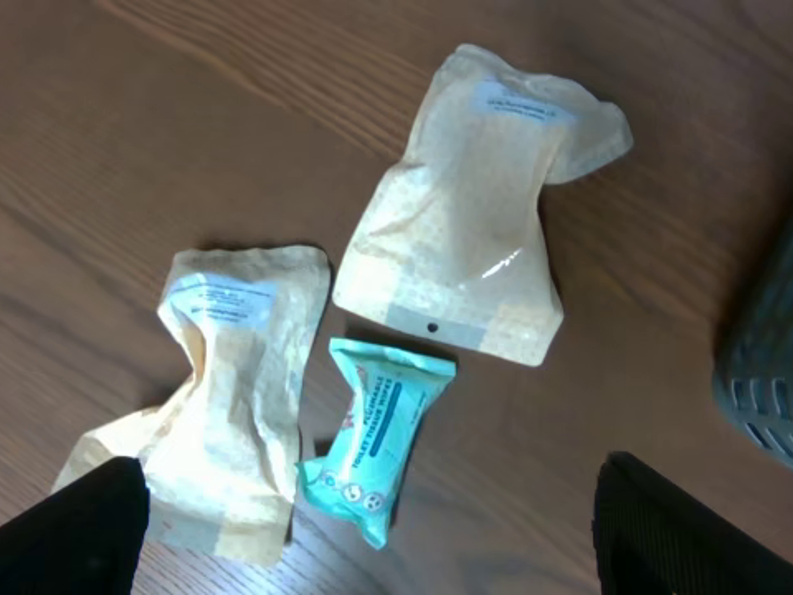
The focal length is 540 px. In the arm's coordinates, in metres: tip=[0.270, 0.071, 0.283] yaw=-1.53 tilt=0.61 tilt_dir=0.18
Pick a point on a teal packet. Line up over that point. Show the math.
Teal packet: at (398, 379)
Going straight down, the gripper lands at: (374, 411)
Error right in the picture ≈ 0.015 m
Error up in the picture ≈ 0.020 m
Picture right, in the arm's axes = (cos(yaw), sin(yaw)) = (cos(-1.53), sin(-1.53)) = (0.041, -0.999)
Picture up, in the arm's axes = (-sin(yaw), cos(yaw)) = (0.999, 0.041)
Move = error right × picture right + error up × picture up = 0.015 × (0.041, -0.999) + 0.020 × (0.999, 0.041) = (0.021, -0.014) m
New position = tip + move = (0.270, 0.071) + (0.021, -0.014) = (0.291, 0.057) m
Length of the move = √(0.021² + (-0.014)²) = 0.025 m
Already lined up (within 0.02 m)? 0.025 ≥ 0.02, so no
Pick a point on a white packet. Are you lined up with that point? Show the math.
White packet: at (443, 270)
Going straight down, the gripper lands at: (374, 411)
Error right in the picture ≈ 0.046 m
Error up in the picture ≈ 0.093 m
Picture right, in the arm's axes = (cos(yaw), sin(yaw)) = (cos(-1.53), sin(-1.53)) = (0.041, -0.999)
Picture up, in the arm's axes = (-sin(yaw), cos(yaw)) = (0.999, 0.041)
Move = error right × picture right + error up × picture up = 0.046 × (0.041, -0.999) + 0.093 × (0.999, 0.041) = (0.095, -0.042) m
New position = tip + move = (0.270, 0.071) + (0.095, -0.042) = (0.365, 0.029) m
Length of the move = √(0.095² + (-0.042)²) = 0.104 m
Lined up (within 0.02 m)? 0.104 ≥ 0.02, so no
